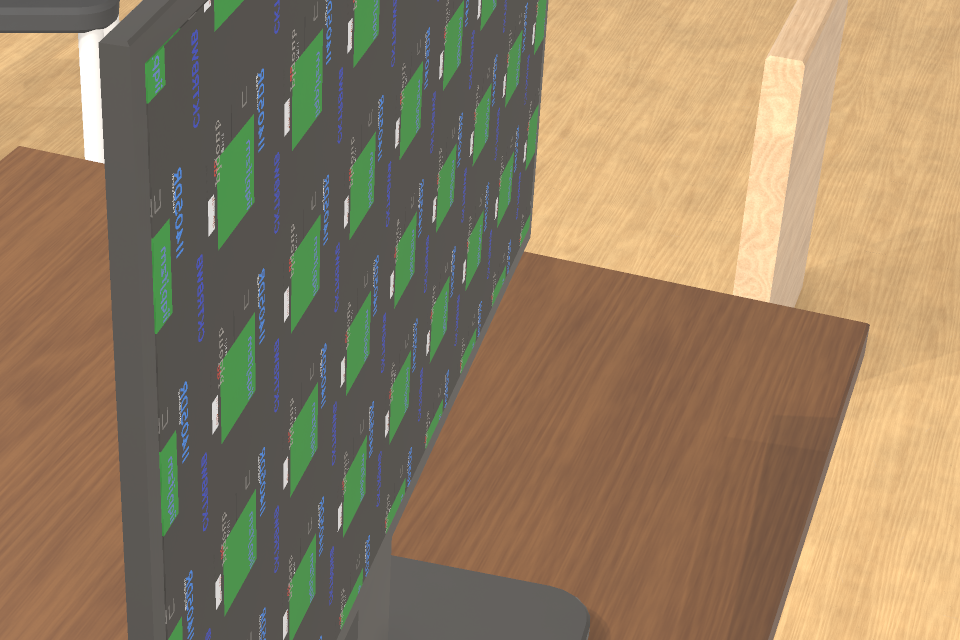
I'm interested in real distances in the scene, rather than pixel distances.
**Question:** Please give distance of the spot at (291, 150) from the spot at (833, 49). No need to be exact.
**Answer:** ~1844 millimetres.

**Question:** Estimate how far the spot at (527, 625) lies from the spot at (487, 517) in the physical scene. No need to be exact.
**Answer:** ~104 millimetres.

**Question:** The spot at (446, 150) further away than the spot at (291, 150)? Write 1 for yes and 0 for no.
**Answer:** 1

